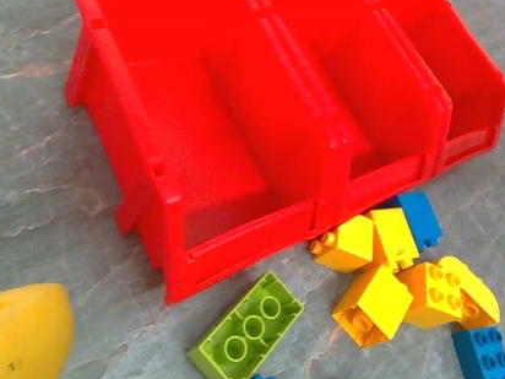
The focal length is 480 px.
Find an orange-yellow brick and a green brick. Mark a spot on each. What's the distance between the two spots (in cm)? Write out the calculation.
Orange-yellow brick: pixel (435, 307), depth: about 32.4 cm
Green brick: pixel (228, 356), depth: about 25.6 cm
Difference in the image plane: about 13.0 cm
Depth difference = 32.4 - 25.6 = 6.8 cm
Distance = sqrt(difference in the image plane^2 + depth difference^2) = sqrt(13.0^2 + 6.8^2) = 14.7 cm
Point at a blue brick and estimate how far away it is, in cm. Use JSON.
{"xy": [484, 362], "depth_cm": 34.3}
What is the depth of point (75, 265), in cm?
26.1
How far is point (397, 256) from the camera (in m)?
0.34
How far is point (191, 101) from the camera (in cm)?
35.6
